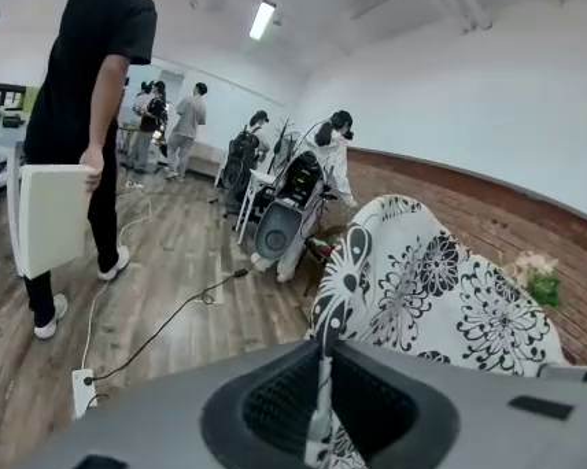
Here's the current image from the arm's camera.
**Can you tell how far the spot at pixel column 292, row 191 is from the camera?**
64.4 in

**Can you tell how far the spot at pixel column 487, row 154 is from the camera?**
35.5 in

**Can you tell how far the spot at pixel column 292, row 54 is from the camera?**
133.9 in

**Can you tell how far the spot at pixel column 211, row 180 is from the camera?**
166.5 in

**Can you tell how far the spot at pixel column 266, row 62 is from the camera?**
141.0 in

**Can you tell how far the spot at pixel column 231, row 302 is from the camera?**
53.9 in

